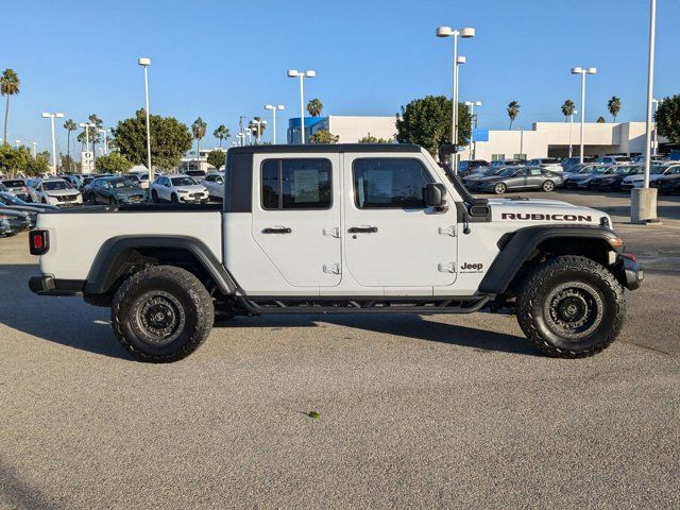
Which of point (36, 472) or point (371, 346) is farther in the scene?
point (371, 346)

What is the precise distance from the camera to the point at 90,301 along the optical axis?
6.36 m

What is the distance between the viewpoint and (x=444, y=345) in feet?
21.1

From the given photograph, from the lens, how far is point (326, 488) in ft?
11.7

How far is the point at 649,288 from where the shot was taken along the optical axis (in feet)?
30.5

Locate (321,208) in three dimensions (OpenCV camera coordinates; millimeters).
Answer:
(-167, -414, 5930)

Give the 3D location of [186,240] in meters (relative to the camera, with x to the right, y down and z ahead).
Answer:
(-1.37, -0.13, 5.89)

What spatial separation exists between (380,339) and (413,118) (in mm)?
57782

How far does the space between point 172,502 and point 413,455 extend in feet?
4.64

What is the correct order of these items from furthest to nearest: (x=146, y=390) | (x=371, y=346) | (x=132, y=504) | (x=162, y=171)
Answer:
(x=162, y=171)
(x=371, y=346)
(x=146, y=390)
(x=132, y=504)

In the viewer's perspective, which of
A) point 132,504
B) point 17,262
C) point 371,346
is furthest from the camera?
point 17,262

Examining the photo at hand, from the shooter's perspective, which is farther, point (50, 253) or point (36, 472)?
point (50, 253)

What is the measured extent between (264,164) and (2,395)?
9.40ft

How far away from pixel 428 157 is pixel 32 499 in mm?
4093

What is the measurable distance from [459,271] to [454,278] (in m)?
0.08

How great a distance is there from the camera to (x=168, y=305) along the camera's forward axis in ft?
19.6

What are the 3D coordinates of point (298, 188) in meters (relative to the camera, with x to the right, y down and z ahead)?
(-0.38, -0.60, 5.99)

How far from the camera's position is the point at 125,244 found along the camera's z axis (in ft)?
19.4

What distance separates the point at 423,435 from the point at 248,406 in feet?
4.41

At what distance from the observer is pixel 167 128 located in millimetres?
56156

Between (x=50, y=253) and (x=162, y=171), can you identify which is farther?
(x=162, y=171)

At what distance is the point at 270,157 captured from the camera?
6.01 meters

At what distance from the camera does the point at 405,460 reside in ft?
12.8
